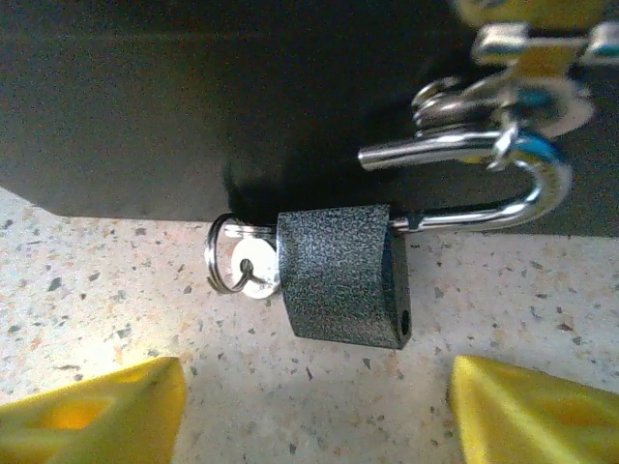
* **the pale speckled worktop at [116, 271] or the metal hasp at [504, 43] in front:** The metal hasp.
* **estimated 3D distance, the metal hasp at [504, 43] to the pale speckled worktop at [116, 271]:** 10.9 cm.
* **farther from camera (the dark box wall at [192, 97] vs the surface at [347, 446]):** The surface at [347, 446].
* **lens-to-surface at [166, 292] distance:** 10.7 cm.
* **which nearer the surface at [231, 302] vs the surface at [317, 232]:** The surface at [317, 232].
* **Euclidean distance the dark box wall at [192, 97] to the surface at [166, 292]:** 6.3 cm.
* **the surface at [317, 232] distance from the surface at [75, 291]:** 7.6 cm.
* **viewer distance to the surface at [75, 291]:** 10.9 cm.
